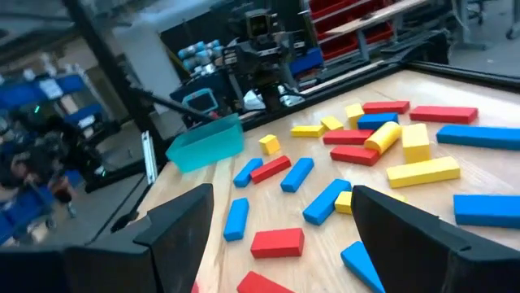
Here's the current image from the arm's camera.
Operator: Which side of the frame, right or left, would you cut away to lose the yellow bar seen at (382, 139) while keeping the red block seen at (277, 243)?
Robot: right
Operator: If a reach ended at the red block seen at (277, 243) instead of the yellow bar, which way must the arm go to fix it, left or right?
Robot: right
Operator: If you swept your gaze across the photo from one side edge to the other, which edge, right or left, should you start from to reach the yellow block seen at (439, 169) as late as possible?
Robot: left
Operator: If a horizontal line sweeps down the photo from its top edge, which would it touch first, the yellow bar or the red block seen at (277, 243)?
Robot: the yellow bar
